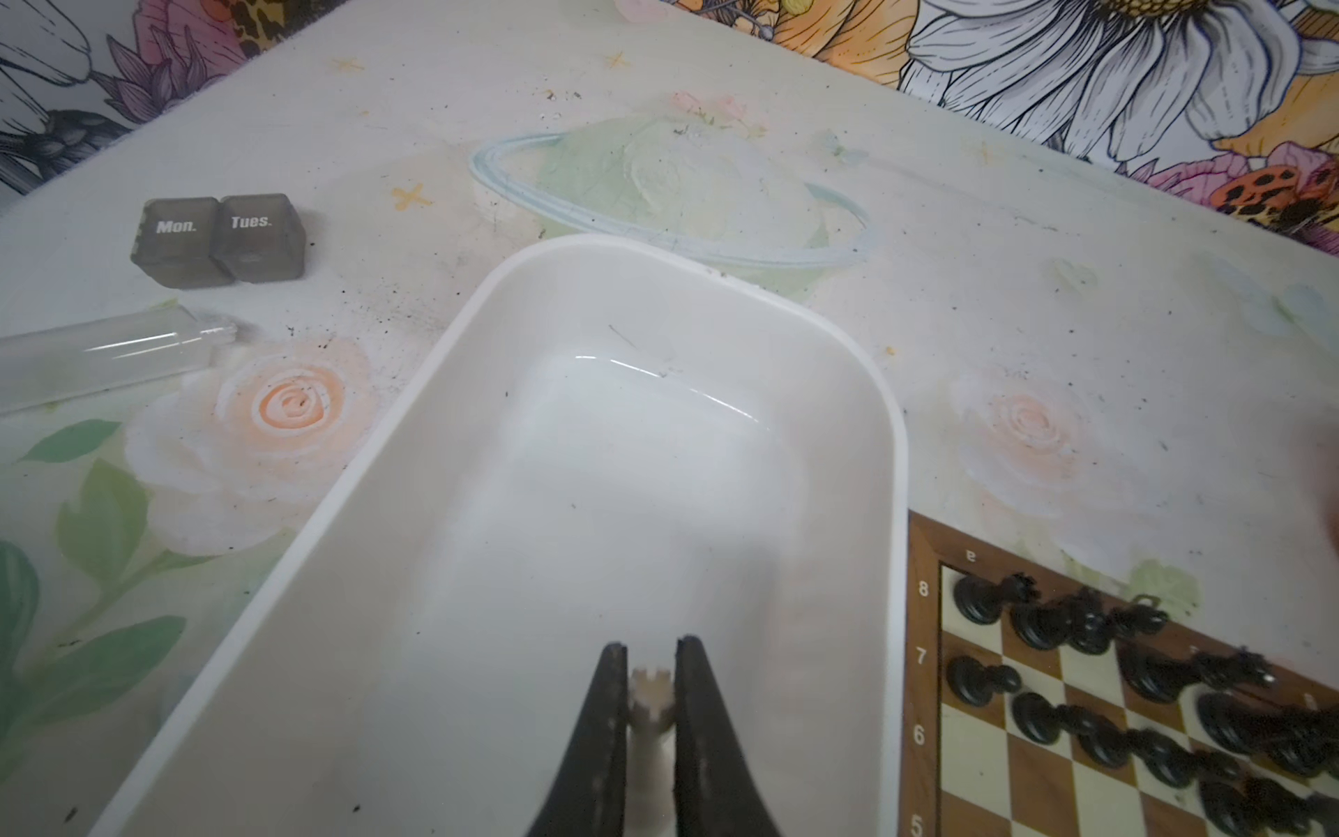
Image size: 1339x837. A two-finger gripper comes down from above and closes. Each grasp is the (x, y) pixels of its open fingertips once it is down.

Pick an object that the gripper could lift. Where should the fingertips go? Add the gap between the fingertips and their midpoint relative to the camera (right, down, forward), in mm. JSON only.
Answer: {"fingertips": [[130, 280], [310, 211]], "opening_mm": 79, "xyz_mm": [-211, -74, 233]}

